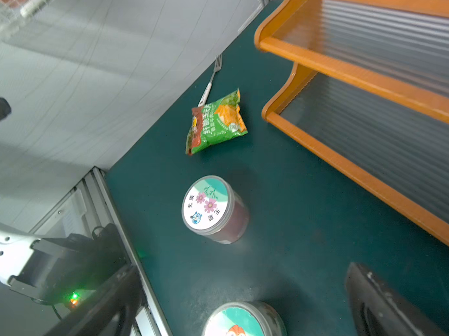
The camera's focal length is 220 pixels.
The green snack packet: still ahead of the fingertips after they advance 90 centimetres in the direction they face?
nope
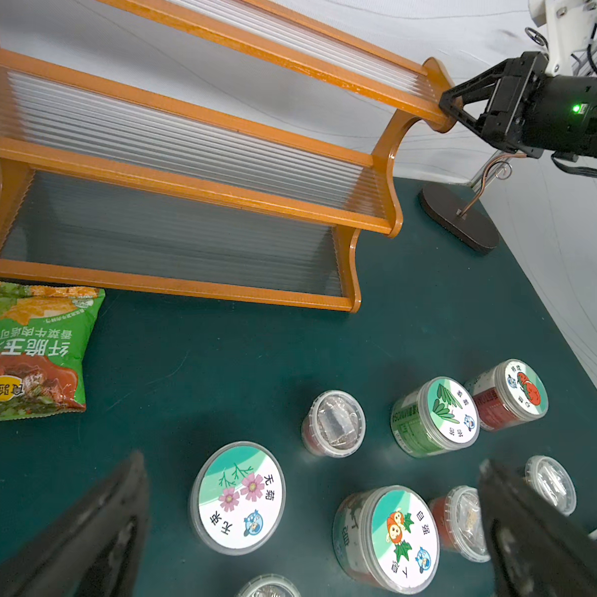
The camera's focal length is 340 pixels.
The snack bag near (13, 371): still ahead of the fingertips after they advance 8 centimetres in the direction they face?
yep
